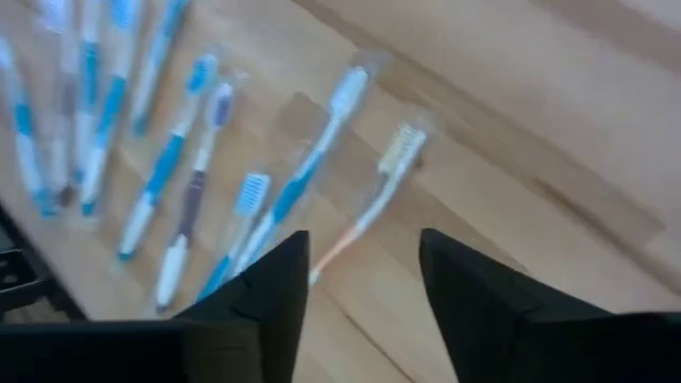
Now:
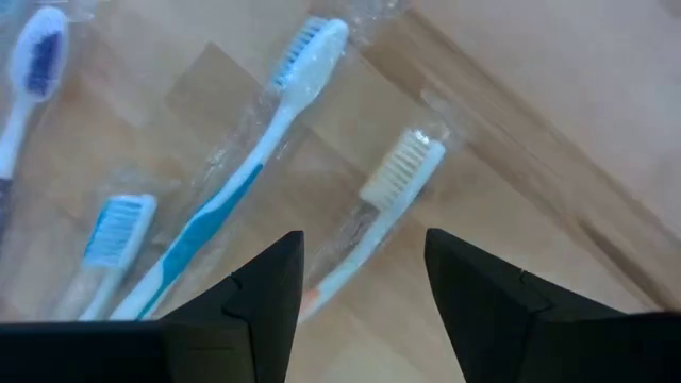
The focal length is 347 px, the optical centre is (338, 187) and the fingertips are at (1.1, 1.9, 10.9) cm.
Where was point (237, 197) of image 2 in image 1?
[310, 172]
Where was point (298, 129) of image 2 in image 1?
[344, 131]
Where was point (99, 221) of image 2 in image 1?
[241, 189]
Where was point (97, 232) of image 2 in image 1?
[239, 196]
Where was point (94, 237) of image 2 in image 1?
[237, 199]
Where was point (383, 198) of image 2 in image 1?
[390, 168]
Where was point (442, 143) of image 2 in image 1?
[424, 133]
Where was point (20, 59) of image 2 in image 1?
[212, 110]
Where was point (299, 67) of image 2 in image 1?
[341, 97]
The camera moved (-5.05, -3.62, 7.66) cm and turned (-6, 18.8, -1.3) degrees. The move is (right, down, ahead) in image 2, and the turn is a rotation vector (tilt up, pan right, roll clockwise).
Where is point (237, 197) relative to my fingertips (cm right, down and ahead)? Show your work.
Match in image 1: (310, 172)
Lens distortion: small
Corrected for the turn = (310, 172) rotated by (6, -18.8, 1.3) degrees = (187, 130)
Parallax in y = 130 − 197 = -67 px
Pixels from centre = 130 − 187 = -57 px
Depth = (focal length × move down − pixels from centre × move ahead) / parallax = (347 × (-3.62) − (-57) × 7.66) / (-67) = (-1256.14 − (-436.62)) / (-67) = -819.52 / (-67) = 12.2 cm
Right of the camera = (x − centre x) × depth / focal length = (237 − 338) × 12.2 / 347 = -3.6 cm
Down from the camera = (y − centre y) × depth / focal length = (197 − 187) × 12.2 / 347 = 0.4 cm
From the fingertips = (right, down, depth) − fingertips = (-3.6, 0.4, 12.2) − (1.1, 1.9, 10.9) = (-4.7, -1.5, 1.3) cm
If I closed now, would that point be between the fingertips? no
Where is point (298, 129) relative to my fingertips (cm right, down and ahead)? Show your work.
Match in image 1: (344, 131)
Lens distortion: small
Corrected for the turn = (344, 131) rotated by (6, -18.8, 1.3) degrees = (227, 88)
Parallax in x = 227 − 298 = -71 px
Pixels from centre = 227 − 338 = -111 px
Depth = (focal length × move right − pixels from centre × move ahead) / parallax = (347 × (-5.05) − (-111) × 7.66) / (-71) = (-1752.35 − (-850.26)) / (-71) = -902.09 / (-71) = 12.7 cm
Right of the camera = (x − centre x) × depth / focal length = (298 − 338) × 12.7 / 347 = -1.5 cm
Down from the camera = (y − centre y) × depth / focal length = (129 − 187) × 12.7 / 347 = -2.1 cm
From the fingertips = (right, down, depth) − fingertips = (-1.5, -2.1, 12.7) − (1.1, 1.9, 10.9) = (-2.6, -4.0, 1.8) cm
If I closed now, would that point be between the fingertips? no
